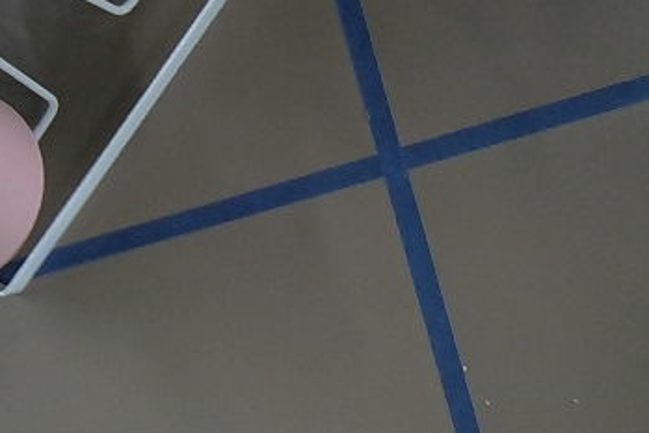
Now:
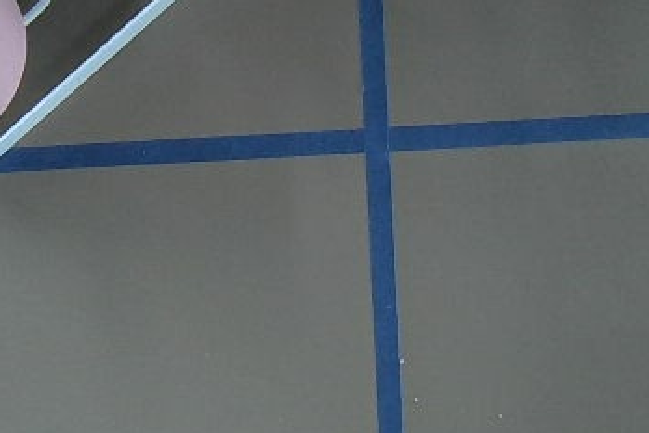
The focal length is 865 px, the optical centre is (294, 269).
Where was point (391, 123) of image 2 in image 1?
[402, 143]
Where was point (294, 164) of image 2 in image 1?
[318, 204]
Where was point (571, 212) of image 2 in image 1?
[601, 188]
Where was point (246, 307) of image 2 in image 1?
[303, 350]
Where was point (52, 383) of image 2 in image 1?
out of view
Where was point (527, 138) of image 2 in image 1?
[539, 126]
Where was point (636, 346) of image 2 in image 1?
out of view
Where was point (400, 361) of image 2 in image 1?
[464, 371]
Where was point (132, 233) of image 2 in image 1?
[181, 303]
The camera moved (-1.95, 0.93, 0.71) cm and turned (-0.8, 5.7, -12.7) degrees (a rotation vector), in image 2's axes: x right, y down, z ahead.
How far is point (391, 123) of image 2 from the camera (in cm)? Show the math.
In image 1: (402, 143)
Lens distortion: small
Corrected for the turn = (402, 143) rotated by (0.8, -5.7, 12.7) degrees = (342, 149)
Disparity in x = 342 - 391 = -49 px
Pixels from centre = 342 - 294 = 48 px
Depth = (focal length * move right - pixels from centre * move ahead) / disparity = (865 * (-1.95) - 48 * 0.71) / (-49) = (-1686.75 - 34.08) / (-49) = -1720.83 / (-49) = 35.1 cm
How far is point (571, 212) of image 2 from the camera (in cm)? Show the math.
In image 1: (601, 188)
Lens distortion: small
Corrected for the turn = (601, 188) rotated by (0.8, -5.7, 12.7) degrees = (519, 237)
Disparity in x = 519 - 571 = -52 px
Pixels from centre = 519 - 294 = 225 px
Depth = (focal length * move right - pixels from centre * move ahead) / disparity = (865 * (-1.95) - 225 * 0.71) / (-52) = (-1686.75 - 159.75) / (-52) = -1846.5 / (-52) = 35.5 cm
